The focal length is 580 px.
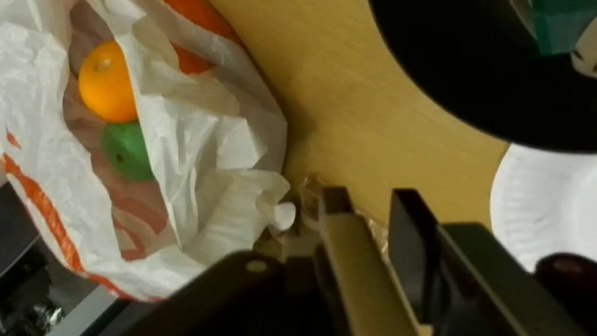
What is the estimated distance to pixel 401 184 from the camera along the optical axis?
46.3cm

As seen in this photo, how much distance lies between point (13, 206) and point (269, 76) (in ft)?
1.92

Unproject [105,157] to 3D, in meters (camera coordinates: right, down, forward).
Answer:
(-0.185, -0.010, 0.546)

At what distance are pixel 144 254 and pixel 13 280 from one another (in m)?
5.22

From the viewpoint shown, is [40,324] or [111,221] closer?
[111,221]

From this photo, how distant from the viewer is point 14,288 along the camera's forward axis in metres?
5.04

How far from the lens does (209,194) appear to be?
1.257 feet

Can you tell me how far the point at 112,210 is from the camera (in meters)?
0.47

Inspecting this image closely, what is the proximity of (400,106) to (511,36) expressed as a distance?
0.11m

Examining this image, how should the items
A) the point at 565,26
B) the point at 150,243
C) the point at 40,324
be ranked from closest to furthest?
1. the point at 565,26
2. the point at 150,243
3. the point at 40,324

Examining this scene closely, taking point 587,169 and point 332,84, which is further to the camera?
point 332,84

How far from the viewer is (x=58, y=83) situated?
492mm

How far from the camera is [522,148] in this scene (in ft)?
1.23

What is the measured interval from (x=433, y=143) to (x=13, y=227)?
707mm

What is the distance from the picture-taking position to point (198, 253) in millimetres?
380

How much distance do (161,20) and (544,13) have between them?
0.27 metres

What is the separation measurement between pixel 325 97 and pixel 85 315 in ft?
7.57

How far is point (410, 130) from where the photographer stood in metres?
0.42

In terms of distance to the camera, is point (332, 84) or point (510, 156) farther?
point (332, 84)

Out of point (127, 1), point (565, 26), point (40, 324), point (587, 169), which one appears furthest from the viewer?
point (40, 324)

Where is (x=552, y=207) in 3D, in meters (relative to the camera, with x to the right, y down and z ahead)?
(0.167, 0.025, 0.395)

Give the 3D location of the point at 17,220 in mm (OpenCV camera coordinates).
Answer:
(-432, 81, 870)

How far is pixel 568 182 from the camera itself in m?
0.38
